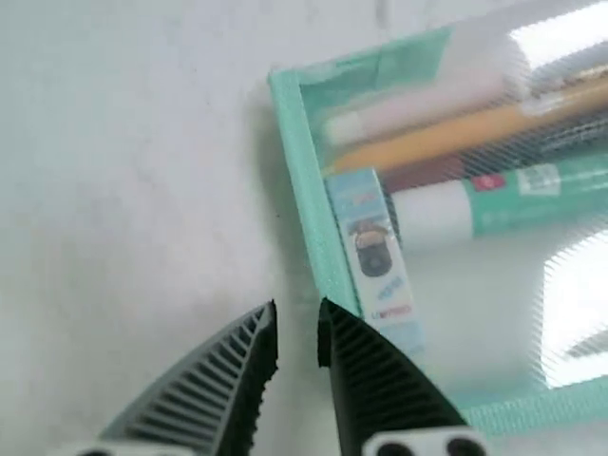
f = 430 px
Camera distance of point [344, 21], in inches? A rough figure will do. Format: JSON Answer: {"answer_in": 7}
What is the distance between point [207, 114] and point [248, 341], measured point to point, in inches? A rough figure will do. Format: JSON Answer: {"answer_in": 4}
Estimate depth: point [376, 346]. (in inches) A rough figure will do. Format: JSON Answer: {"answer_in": 4}
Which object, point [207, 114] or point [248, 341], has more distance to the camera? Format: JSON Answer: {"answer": "point [207, 114]"}
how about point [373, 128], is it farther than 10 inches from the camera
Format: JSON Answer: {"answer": false}
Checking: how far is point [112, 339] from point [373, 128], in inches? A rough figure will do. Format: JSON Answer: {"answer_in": 5}
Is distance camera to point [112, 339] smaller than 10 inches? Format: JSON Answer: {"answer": true}
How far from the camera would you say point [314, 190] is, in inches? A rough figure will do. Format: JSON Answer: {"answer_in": 6}
